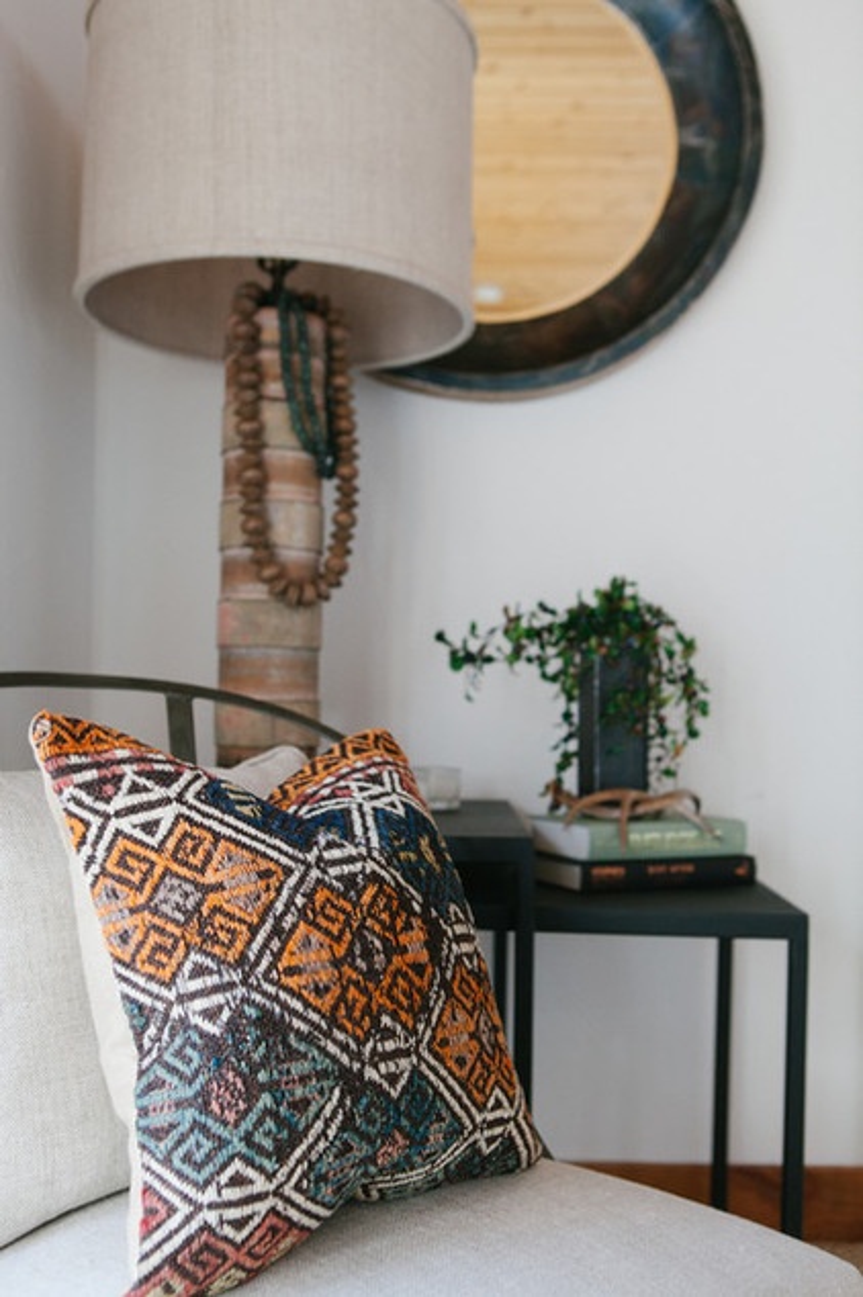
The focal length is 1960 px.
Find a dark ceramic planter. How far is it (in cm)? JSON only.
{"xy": [610, 733], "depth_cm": 254.1}
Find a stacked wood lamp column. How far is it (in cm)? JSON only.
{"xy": [279, 506], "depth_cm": 242.1}
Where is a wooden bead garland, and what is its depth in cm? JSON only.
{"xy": [256, 463], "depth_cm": 240.5}
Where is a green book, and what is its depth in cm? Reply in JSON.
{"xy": [637, 837], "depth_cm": 246.9}
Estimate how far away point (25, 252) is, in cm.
249.8
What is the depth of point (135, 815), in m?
1.73
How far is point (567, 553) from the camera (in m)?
2.86
